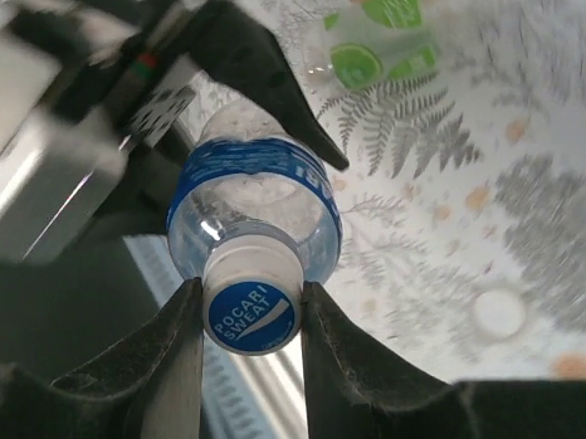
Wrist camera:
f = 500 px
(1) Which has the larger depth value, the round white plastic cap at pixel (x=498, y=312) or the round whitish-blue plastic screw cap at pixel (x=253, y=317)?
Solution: The round white plastic cap
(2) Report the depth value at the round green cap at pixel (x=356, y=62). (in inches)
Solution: 15.3 inches
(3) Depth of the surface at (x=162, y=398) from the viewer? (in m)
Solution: 0.070 meters
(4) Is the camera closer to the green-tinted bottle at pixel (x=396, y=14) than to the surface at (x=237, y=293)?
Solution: No
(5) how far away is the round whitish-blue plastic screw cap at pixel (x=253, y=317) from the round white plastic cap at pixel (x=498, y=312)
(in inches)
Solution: 11.5 inches
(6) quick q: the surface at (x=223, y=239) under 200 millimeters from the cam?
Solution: Yes
